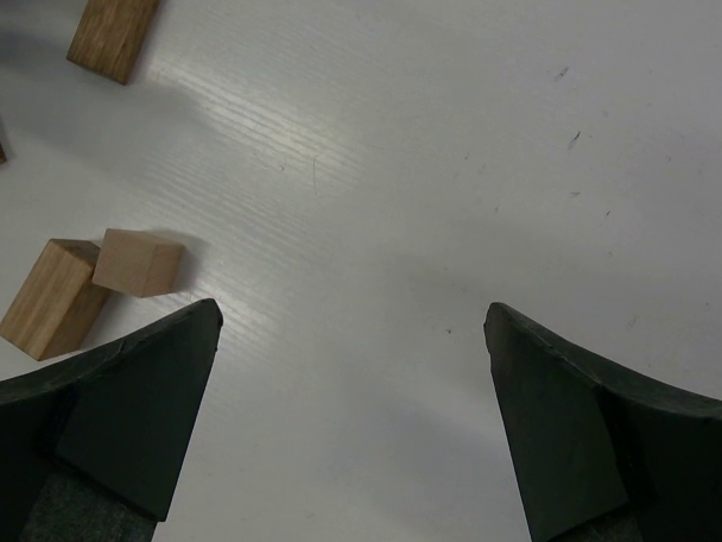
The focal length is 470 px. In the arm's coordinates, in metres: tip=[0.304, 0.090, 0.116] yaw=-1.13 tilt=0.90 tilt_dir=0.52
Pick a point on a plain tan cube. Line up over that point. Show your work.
Plain tan cube: at (139, 262)
Spot straight below the gripper: (377, 292)
Offset right in the picture ≈ -0.121 m
Offset up in the picture ≈ 0.016 m
Picture right, in the arm's axes = (cos(yaw), sin(yaw)) = (cos(-1.13), sin(-1.13)) = (0.427, -0.904)
Picture up, in the arm's axes = (-sin(yaw), cos(yaw)) = (0.904, 0.427)
Move = offset right × picture right + offset up × picture up = -0.121 × (0.427, -0.904) + 0.016 × (0.904, 0.427) = (-0.037, 0.116) m
New position = tip + move = (0.304, 0.090) + (-0.037, 0.116) = (0.267, 0.206) m
Distance to move = √((-0.037)² + 0.116²) = 0.122 m
Lined up before the move (within 0.02 m)? 0.122 ≥ 0.02, so no
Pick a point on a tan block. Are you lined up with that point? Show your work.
Tan block: at (124, 1)
Spot straight below the gripper: (377, 292)
Offset right in the picture ≈ -0.140 m
Offset up in the picture ≈ 0.159 m
Picture right, in the arm's axes = (cos(yaw), sin(yaw)) = (cos(-1.13), sin(-1.13)) = (0.427, -0.904)
Picture up, in the arm's axes = (-sin(yaw), cos(yaw)) = (0.904, 0.427)
Move = offset right × picture right + offset up × picture up = -0.140 × (0.427, -0.904) + 0.159 × (0.904, 0.427) = (0.084, 0.194) m
New position = tip + move = (0.304, 0.090) + (0.084, 0.194) = (0.388, 0.284) m
Distance to move = √(0.084² + 0.194²) = 0.211 m
Lined up (within 0.02 m)? 0.211 ≥ 0.02, so no
